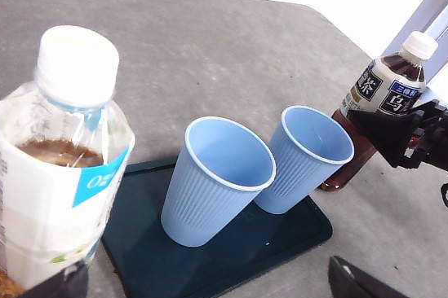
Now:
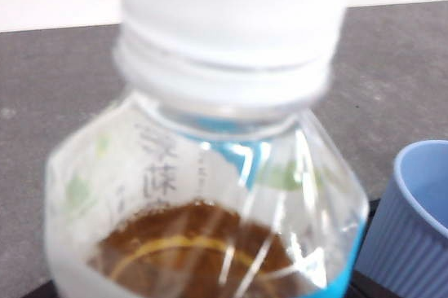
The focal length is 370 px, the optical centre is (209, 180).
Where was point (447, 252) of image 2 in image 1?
[206, 180]
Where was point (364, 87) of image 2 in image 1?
[206, 68]
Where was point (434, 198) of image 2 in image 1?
[216, 152]
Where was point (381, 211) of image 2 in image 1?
[179, 156]
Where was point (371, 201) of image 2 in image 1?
hidden
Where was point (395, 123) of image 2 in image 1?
[222, 100]
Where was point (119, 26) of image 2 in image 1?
out of view
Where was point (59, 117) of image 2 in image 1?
out of view
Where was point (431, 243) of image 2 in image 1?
[197, 173]
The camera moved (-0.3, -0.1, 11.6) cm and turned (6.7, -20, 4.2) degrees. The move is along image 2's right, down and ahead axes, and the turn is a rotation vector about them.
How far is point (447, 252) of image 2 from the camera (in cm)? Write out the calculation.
In image 1: (206, 180)
Lens distortion: small
Corrected for the turn = (206, 180) rotated by (-6.7, 20, -4.2) degrees = (342, 220)
Disparity in x = 342 − 447 = -105 px
Pixels from centre = 342 − 209 = 133 px
Depth = (focal length × move right − pixels from centre × move ahead) ÷ disparity = (370 × (-0.3) − 133 × 11.6) ÷ (-105) = (-111 − 1542.8) ÷ (-105) = -1653.8 ÷ (-105) = 15.8 cm
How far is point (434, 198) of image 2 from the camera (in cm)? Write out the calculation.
In image 1: (216, 152)
Lens distortion: small
Corrected for the turn = (216, 152) rotated by (-6.7, 20, -4.2) degrees = (351, 190)
Disparity in x = 351 − 434 = -83 px
Pixels from centre = 351 − 209 = 142 px
Depth = (focal length × move right − pixels from centre × move ahead) ÷ disparity = (370 × (-0.3) − 142 × 11.6) ÷ (-83) = (-111 − 1647.2) ÷ (-83) = -1758.2 ÷ (-83) = 21.2 cm
